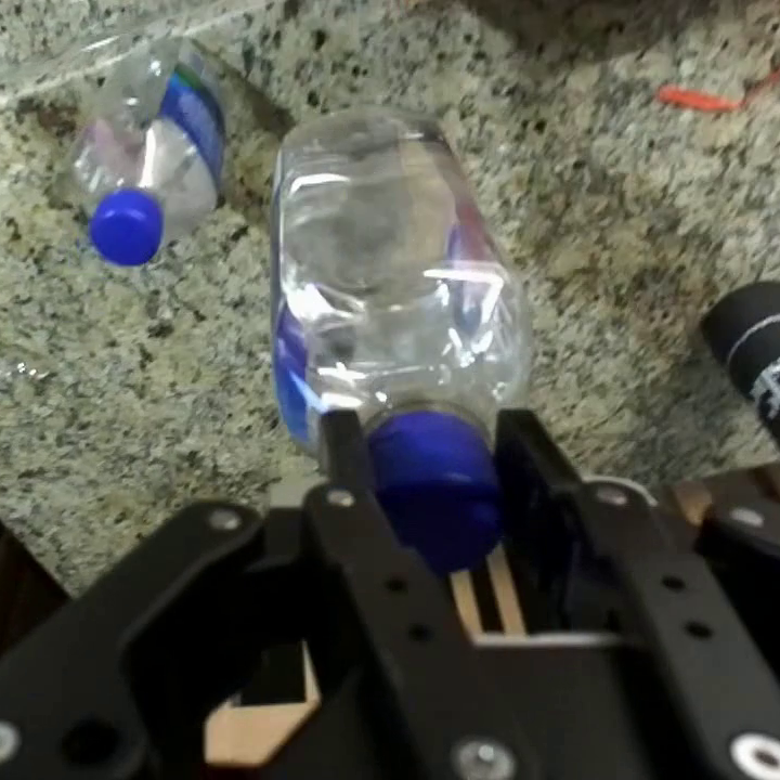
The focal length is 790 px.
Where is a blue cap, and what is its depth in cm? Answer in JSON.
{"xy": [126, 223], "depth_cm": 33.7}
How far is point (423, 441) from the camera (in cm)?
16.2
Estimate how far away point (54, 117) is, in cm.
49.0
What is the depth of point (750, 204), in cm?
53.3
